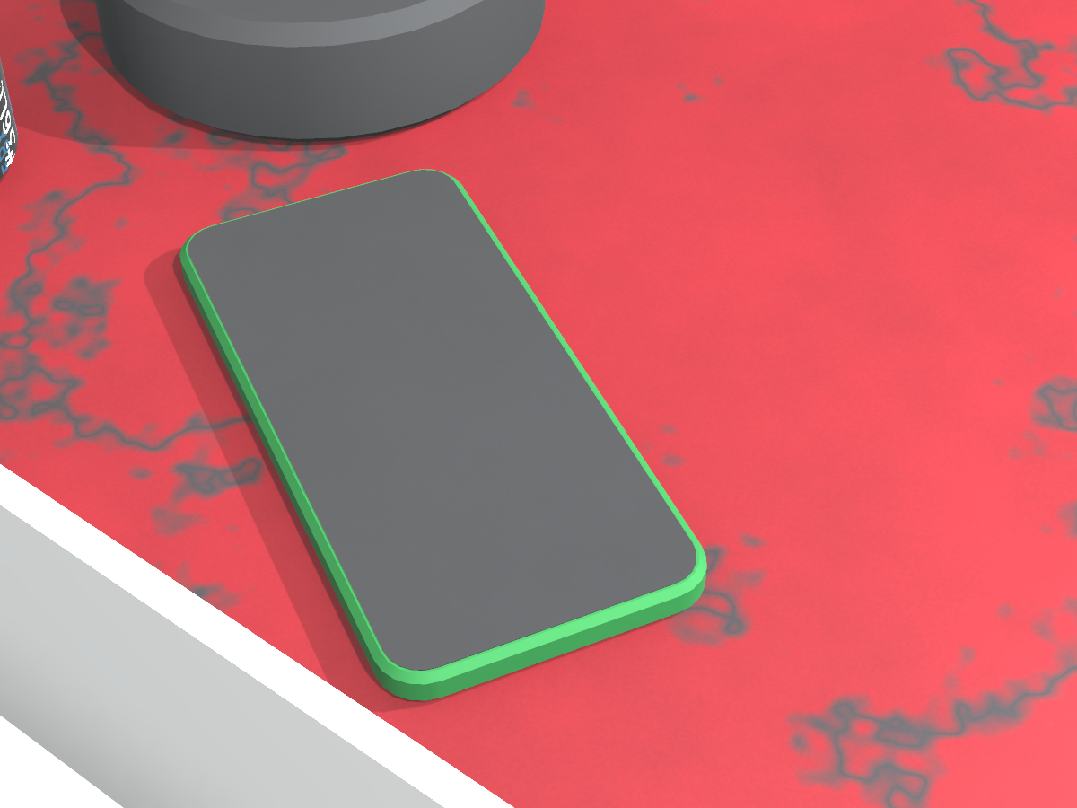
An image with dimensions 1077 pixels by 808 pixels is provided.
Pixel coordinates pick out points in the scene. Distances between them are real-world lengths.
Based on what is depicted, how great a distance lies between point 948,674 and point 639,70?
20.1cm

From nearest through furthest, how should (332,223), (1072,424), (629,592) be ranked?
(629,592)
(1072,424)
(332,223)

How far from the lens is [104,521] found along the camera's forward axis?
404 millimetres

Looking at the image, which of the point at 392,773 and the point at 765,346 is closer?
the point at 392,773

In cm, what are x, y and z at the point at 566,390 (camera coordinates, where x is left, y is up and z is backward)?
(-0.6, 0.3, -41.9)

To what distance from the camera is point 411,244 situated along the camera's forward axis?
45.2cm

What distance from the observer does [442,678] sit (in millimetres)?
368

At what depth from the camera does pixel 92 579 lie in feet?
0.982

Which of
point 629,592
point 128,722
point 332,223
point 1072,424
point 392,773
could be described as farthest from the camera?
point 332,223

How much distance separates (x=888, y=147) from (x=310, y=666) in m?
0.206

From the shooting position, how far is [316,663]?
37.9cm

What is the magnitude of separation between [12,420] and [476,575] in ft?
0.369

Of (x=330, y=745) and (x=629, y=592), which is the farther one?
(x=629, y=592)

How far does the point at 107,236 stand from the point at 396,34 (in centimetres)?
8.3

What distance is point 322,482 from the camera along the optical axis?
0.401 m

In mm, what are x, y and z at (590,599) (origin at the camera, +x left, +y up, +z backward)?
(-10, -37, -379)

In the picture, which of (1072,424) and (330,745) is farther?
(1072,424)

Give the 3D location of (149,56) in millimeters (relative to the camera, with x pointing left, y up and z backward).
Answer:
(95, 85, -487)

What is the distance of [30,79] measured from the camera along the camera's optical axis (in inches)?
20.12

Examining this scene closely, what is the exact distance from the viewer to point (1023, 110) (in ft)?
1.645

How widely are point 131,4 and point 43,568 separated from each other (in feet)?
0.691

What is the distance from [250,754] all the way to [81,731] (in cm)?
5.5

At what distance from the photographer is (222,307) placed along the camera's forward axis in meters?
0.437
